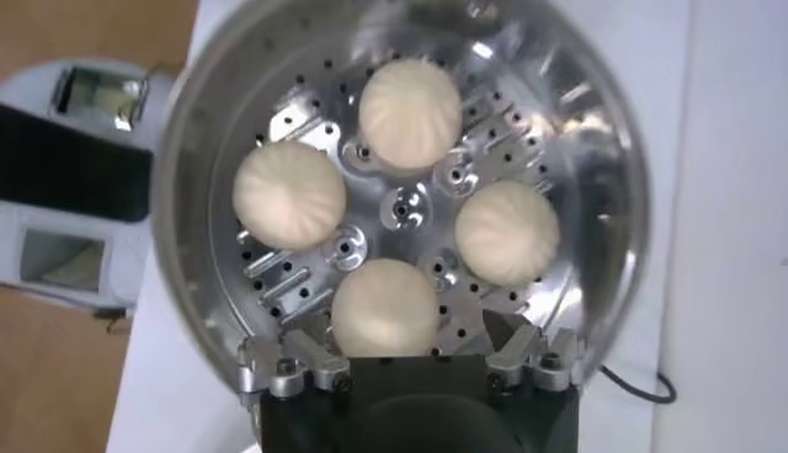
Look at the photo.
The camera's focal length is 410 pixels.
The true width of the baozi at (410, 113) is 7.1 cm.
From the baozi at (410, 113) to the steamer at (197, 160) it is 14.3 cm.
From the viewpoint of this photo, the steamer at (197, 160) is 26.3 cm away.
